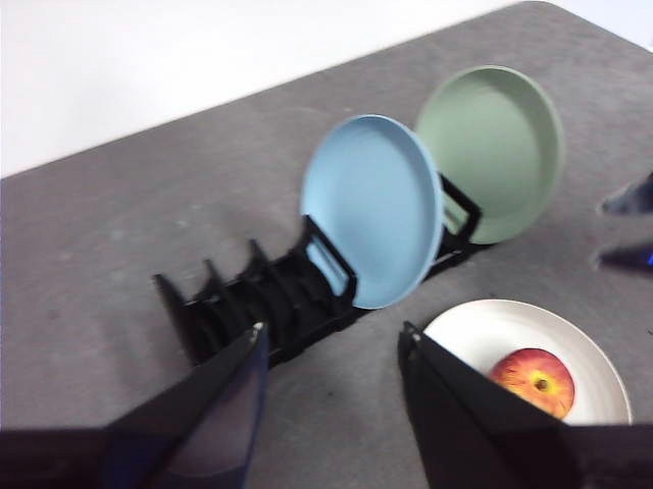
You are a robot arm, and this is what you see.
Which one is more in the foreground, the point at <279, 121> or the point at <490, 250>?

That would be the point at <490, 250>.

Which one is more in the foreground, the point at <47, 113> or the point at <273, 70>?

That would be the point at <47, 113>.

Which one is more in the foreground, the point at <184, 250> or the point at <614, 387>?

That would be the point at <614, 387>.

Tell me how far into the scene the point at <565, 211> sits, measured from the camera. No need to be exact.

The depth is 63 cm.

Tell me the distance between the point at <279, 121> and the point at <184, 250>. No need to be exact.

Approximately 29 cm.

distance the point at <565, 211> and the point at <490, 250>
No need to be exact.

Roughly 13 cm in a straight line.

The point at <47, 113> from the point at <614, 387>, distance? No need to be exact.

78 cm or so.

